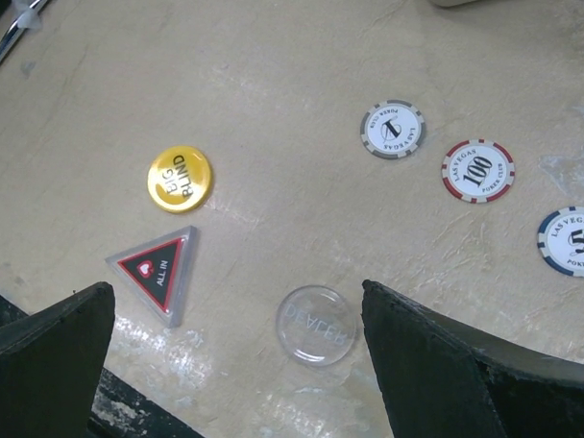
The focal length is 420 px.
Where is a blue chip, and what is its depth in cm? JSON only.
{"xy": [580, 241], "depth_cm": 23.1}
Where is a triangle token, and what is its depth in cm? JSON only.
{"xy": [158, 270], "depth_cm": 29.2}
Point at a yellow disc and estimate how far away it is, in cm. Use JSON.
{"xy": [179, 180], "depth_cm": 30.3}
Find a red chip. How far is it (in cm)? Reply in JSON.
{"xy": [478, 171], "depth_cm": 25.1}
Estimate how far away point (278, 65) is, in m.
0.30
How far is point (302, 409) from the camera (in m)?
0.26
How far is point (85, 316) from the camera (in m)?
0.12
